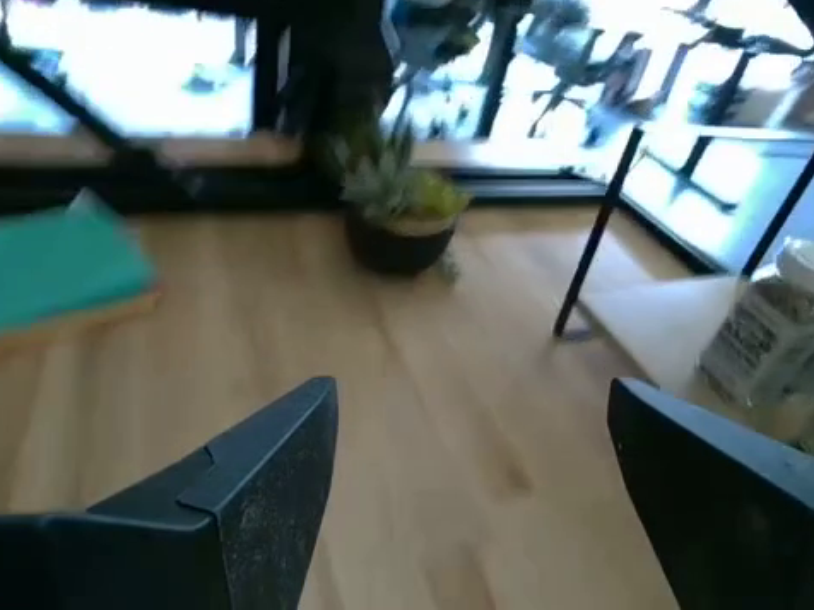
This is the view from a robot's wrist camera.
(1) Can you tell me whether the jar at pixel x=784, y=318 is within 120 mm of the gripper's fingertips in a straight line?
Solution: No.
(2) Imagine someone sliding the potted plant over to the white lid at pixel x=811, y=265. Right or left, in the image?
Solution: Right.
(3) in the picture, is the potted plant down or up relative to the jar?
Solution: Up.
